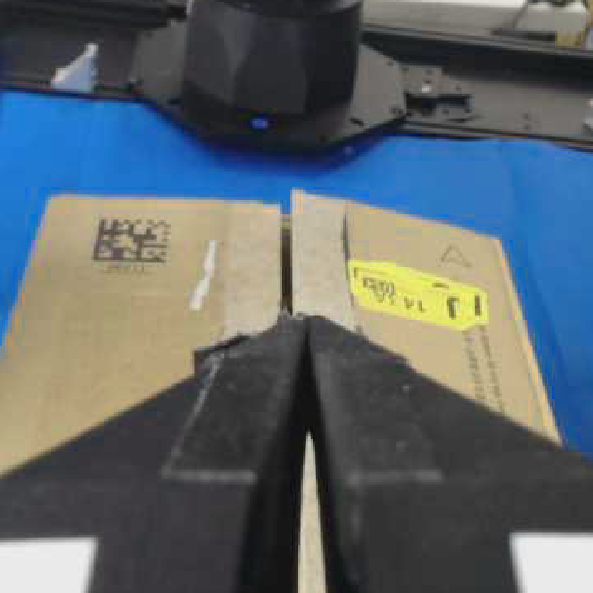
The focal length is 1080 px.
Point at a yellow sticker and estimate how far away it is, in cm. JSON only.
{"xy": [391, 289], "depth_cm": 44.8}
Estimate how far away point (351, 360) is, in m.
0.137
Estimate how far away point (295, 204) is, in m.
0.481
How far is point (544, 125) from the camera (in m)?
0.851
